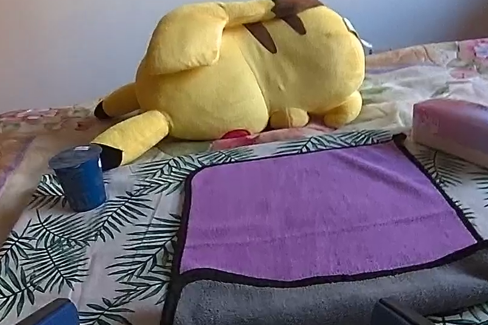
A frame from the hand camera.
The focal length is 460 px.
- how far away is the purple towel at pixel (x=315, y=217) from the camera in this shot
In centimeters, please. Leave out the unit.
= 45.1
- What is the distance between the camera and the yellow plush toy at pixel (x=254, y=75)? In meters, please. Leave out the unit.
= 0.702
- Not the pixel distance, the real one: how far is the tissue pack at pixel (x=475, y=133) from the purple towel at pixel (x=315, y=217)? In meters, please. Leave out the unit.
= 0.241
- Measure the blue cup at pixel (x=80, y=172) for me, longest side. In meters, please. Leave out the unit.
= 0.081
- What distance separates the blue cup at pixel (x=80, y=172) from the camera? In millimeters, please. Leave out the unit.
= 515
